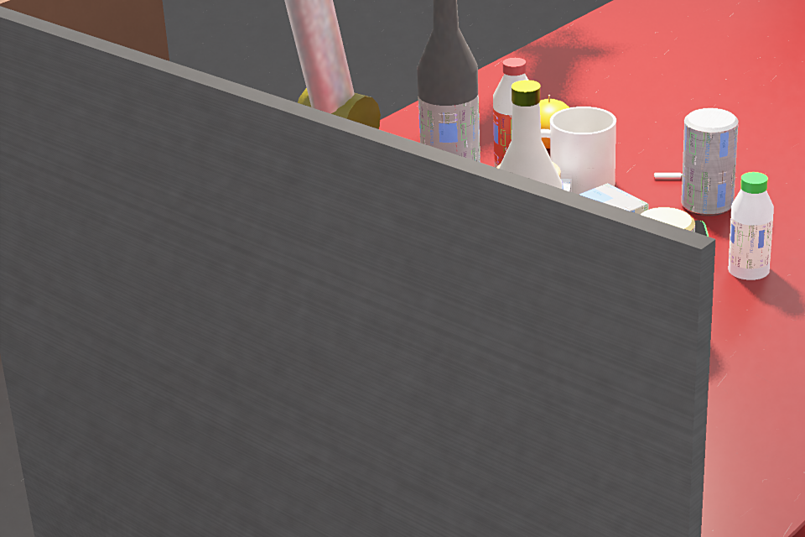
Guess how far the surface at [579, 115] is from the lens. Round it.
226 cm

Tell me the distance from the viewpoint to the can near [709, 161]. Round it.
213 cm

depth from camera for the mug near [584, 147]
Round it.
219 cm

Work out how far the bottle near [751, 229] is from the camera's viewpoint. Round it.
199 cm

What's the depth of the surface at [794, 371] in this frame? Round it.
185 cm

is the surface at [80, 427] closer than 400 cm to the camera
yep

